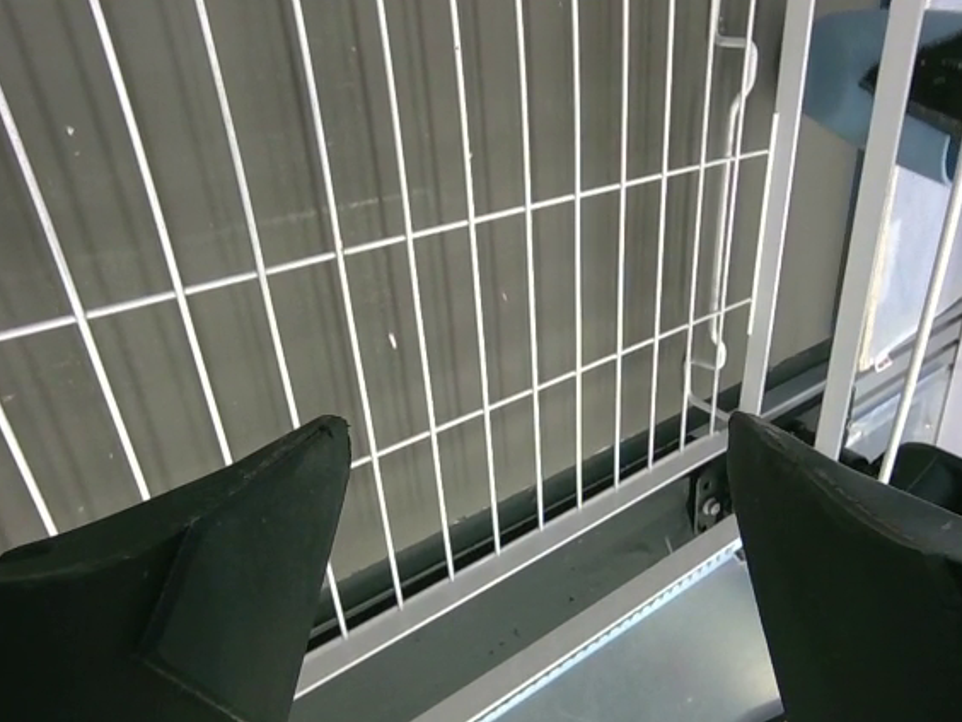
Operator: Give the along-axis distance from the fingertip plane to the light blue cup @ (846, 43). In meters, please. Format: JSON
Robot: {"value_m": 0.268}
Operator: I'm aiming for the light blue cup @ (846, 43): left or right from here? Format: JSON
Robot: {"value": "right"}
